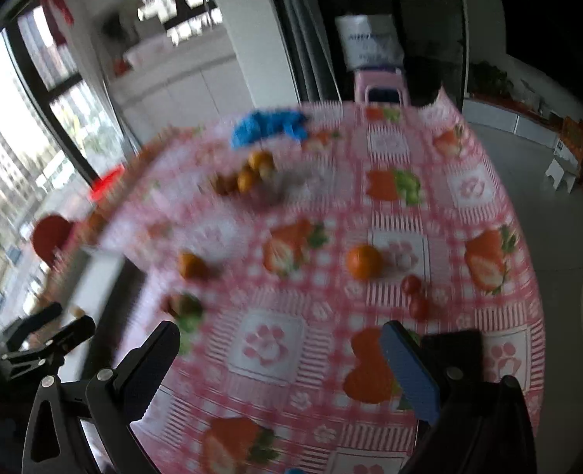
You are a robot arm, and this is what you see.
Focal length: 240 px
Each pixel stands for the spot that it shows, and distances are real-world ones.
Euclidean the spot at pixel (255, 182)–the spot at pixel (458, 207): 28.7 cm
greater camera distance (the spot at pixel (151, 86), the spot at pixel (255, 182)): the spot at pixel (151, 86)
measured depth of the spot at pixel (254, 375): 20.2 cm
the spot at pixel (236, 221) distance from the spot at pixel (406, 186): 25.1 cm
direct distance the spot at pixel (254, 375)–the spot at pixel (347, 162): 33.0 cm
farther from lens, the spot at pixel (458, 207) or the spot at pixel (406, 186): the spot at pixel (406, 186)
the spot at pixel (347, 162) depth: 36.7 cm
